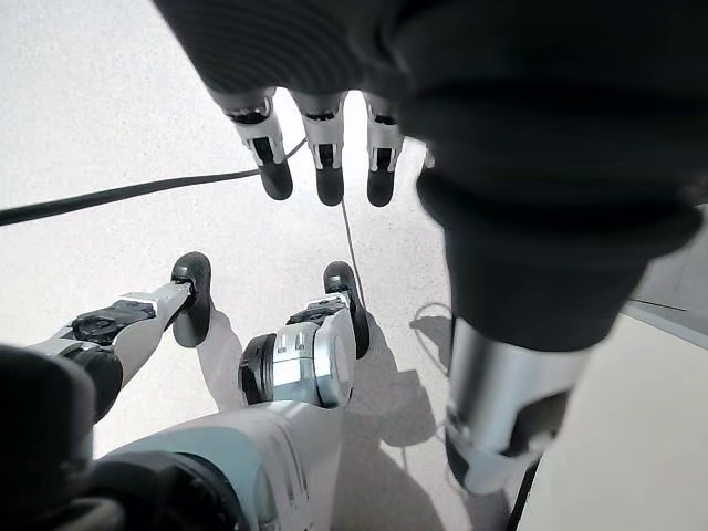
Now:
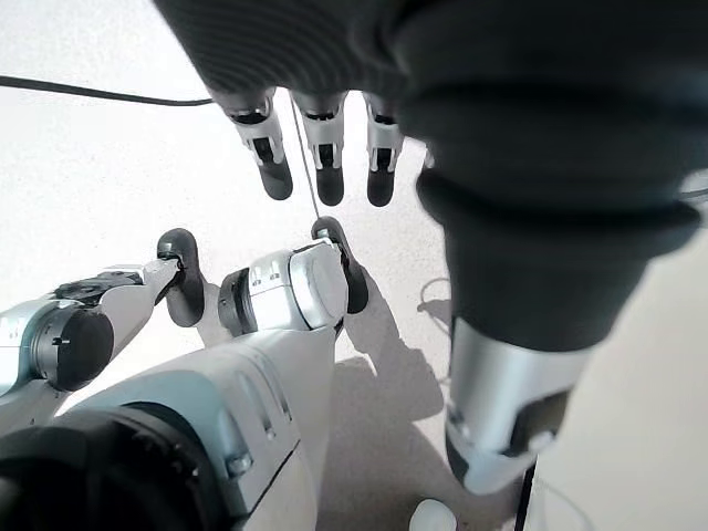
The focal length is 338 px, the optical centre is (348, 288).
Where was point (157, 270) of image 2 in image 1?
[170, 297]
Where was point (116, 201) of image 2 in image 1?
[141, 217]
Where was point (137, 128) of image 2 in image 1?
[173, 152]
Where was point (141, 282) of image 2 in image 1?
[154, 315]
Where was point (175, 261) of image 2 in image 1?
[188, 286]
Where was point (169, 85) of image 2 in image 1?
[209, 118]
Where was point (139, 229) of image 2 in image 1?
[159, 246]
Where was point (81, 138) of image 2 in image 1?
[117, 153]
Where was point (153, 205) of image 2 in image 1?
[176, 225]
